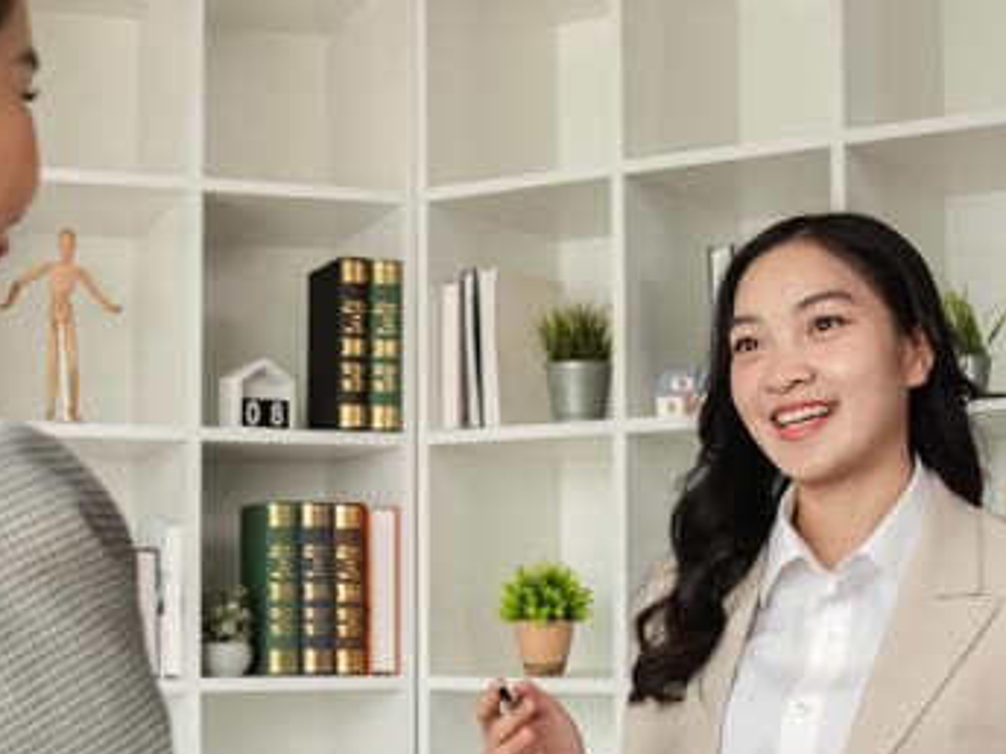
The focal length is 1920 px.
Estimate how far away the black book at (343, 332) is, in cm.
365.0
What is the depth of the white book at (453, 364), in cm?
364.3
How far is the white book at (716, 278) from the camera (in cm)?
340.6
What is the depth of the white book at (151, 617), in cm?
355.9
